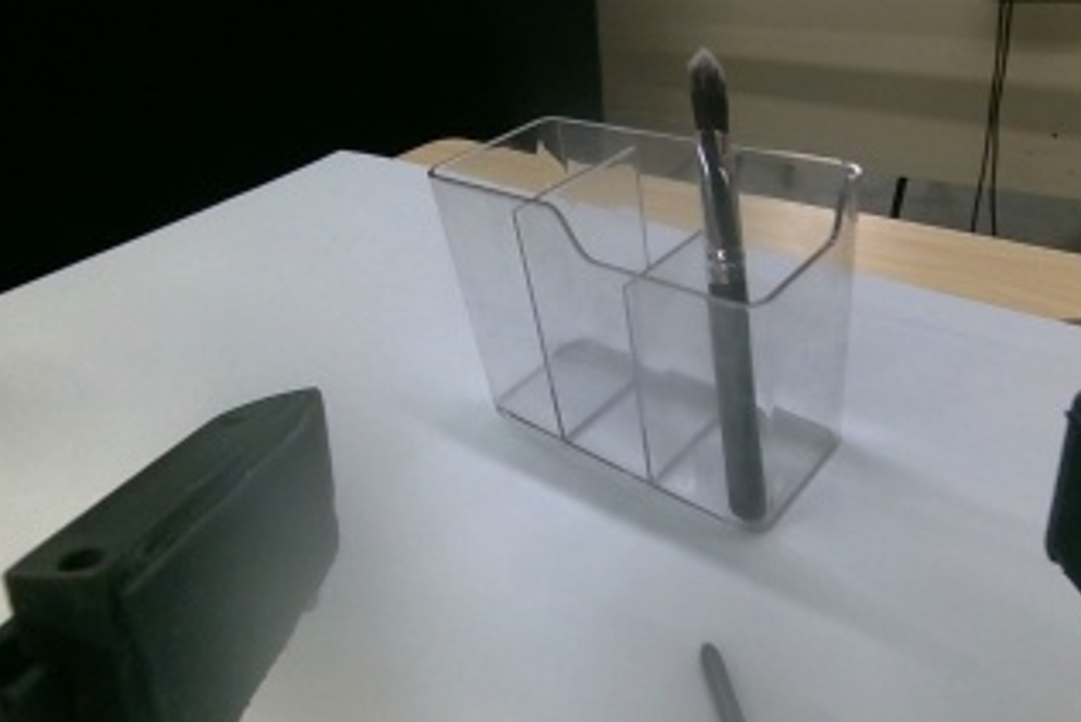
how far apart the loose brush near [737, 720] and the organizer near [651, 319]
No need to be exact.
About 104 mm
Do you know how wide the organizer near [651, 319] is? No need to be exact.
About 133 mm
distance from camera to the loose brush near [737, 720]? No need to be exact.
About 181 mm
